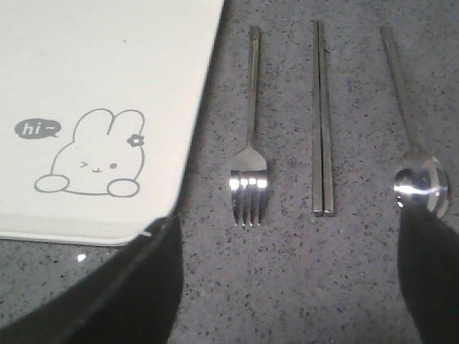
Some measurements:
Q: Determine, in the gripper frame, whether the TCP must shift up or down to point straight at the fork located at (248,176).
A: down
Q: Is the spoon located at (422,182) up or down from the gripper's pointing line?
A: down
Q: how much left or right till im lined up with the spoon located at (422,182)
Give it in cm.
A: 8.8 centimeters right
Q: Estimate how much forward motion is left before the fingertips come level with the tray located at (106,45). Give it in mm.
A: 269 millimeters
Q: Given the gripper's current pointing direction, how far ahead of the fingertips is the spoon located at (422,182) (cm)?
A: 16.8 centimeters
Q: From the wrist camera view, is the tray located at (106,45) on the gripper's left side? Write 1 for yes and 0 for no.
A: 1
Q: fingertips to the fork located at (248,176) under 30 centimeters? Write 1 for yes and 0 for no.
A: 1
